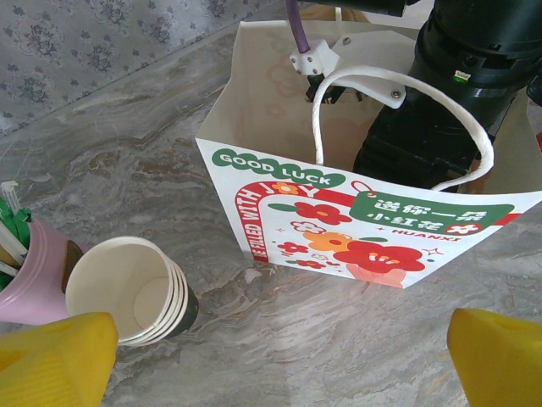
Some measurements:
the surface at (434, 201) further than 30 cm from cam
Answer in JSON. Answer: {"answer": false}
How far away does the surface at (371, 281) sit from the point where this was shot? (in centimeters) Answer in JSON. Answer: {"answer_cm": 41.6}
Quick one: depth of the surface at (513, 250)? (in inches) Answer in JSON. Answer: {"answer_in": 17.2}
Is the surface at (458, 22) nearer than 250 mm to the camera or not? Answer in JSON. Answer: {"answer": true}
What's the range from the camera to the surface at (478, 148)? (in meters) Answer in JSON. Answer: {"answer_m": 0.177}
